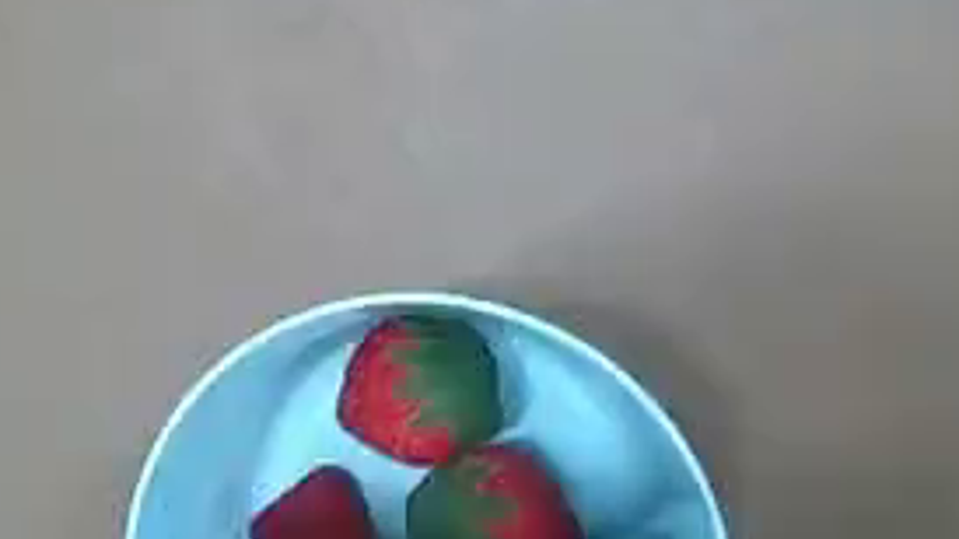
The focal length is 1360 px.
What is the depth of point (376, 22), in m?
0.30
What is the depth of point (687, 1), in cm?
29.4
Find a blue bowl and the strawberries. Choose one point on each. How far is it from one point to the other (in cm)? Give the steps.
Blue bowl: pixel (180, 502), depth ~ 27.6 cm
Strawberries: pixel (425, 386), depth ~ 26.8 cm
Difference in the image plane ~ 5.6 cm
Depth difference = 27.6 - 26.8 = 0.8 cm
Straight-line distance = sqrt(difference in the image plane**2 + depth difference**2) = sqrt(5.6**2 + 0.8**2) = 5.7 cm
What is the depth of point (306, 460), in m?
0.30
